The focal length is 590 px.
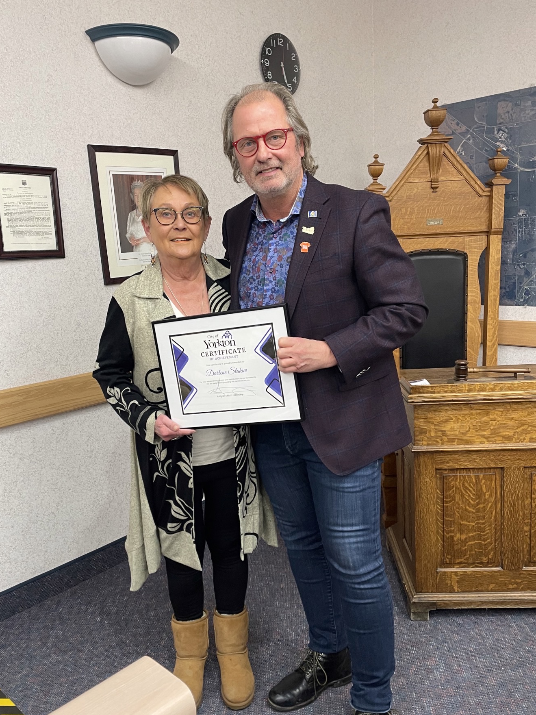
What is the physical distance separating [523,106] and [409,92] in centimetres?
77

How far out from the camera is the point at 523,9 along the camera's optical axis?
3.16 m

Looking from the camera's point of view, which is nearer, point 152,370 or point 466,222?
point 152,370

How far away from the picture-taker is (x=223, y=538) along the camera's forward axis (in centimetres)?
182

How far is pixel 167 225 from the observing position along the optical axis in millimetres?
1607

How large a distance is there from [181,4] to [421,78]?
162 cm

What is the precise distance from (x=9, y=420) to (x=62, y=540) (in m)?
0.61

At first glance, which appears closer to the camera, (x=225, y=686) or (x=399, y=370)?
(x=225, y=686)

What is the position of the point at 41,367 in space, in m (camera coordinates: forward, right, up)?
(2.39, -0.92, -0.04)

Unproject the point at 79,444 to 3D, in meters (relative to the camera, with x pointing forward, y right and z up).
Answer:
(2.56, -0.82, -0.38)

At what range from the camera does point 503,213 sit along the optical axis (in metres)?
3.21

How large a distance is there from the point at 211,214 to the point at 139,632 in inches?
77.7

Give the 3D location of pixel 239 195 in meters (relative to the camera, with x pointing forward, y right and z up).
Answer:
(3.19, -0.15, 0.87)

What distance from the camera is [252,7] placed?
311 cm

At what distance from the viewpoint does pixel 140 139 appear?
2.66 m

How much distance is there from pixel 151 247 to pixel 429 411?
4.79 ft

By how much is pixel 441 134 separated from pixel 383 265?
6.39ft

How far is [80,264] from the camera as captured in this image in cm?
249

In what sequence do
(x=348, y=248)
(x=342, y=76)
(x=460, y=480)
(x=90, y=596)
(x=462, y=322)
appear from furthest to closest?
(x=342, y=76) > (x=462, y=322) > (x=90, y=596) > (x=460, y=480) > (x=348, y=248)

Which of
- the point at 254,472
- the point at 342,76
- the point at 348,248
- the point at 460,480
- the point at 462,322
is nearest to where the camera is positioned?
the point at 348,248

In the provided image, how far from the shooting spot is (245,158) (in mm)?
1516

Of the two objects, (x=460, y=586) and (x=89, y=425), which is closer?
(x=460, y=586)

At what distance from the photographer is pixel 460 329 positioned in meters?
3.13
